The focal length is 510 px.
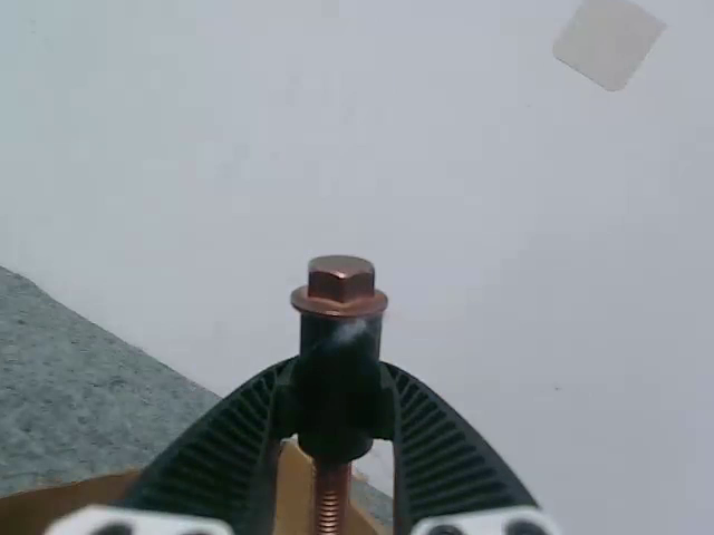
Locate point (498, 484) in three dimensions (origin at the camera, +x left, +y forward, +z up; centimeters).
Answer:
(-2.4, 8.5, -3.7)

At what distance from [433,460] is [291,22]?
14.90 inches

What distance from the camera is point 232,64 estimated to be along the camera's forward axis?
1.279 feet

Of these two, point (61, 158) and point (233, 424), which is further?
point (61, 158)

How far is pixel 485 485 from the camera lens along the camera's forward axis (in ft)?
0.277

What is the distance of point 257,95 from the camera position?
39.0cm

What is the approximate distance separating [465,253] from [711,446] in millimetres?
255

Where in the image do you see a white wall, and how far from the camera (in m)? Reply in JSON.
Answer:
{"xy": [224, 134], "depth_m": 0.395}

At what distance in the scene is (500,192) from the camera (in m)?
0.388

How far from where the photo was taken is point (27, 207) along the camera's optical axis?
0.415 metres

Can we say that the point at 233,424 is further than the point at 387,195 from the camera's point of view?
No

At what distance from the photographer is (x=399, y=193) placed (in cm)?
39.3

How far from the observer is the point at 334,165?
0.393m

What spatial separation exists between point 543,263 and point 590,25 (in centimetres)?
18.4

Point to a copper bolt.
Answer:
(340,284)

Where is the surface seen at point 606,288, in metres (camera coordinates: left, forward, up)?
(-0.196, 0.392, -0.019)

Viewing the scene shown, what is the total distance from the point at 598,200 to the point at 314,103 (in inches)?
8.96

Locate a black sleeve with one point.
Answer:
[336,369]

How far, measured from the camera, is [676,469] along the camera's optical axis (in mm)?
412
